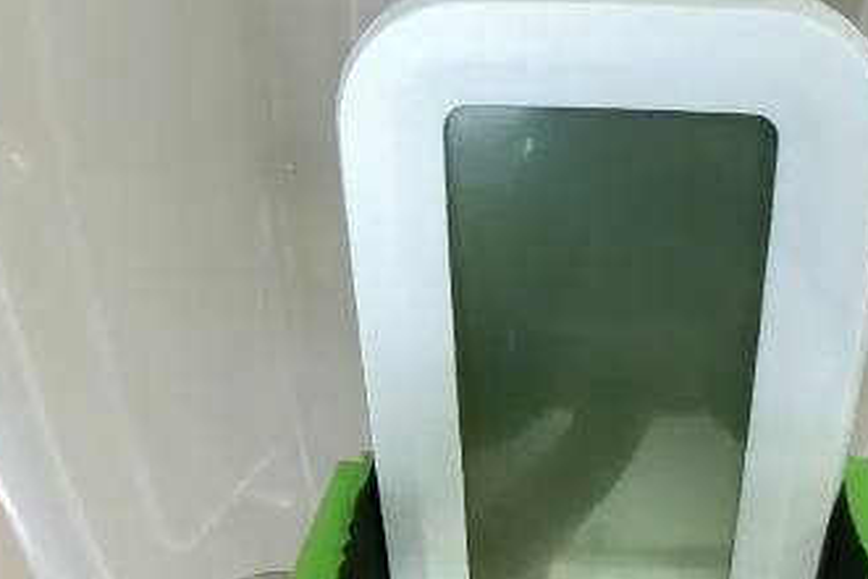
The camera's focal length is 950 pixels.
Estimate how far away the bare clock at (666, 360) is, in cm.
11.7
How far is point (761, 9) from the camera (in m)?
0.096
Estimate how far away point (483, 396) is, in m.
0.118
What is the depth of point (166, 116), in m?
0.245
